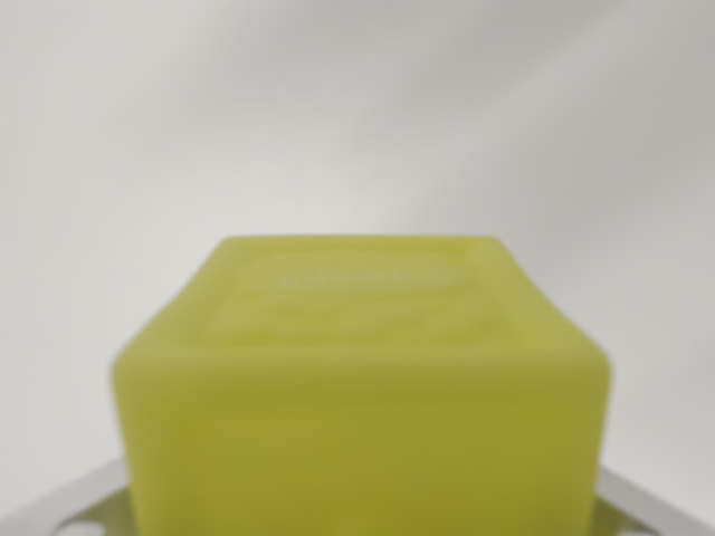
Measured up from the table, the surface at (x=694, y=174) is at 0.0 centimetres.
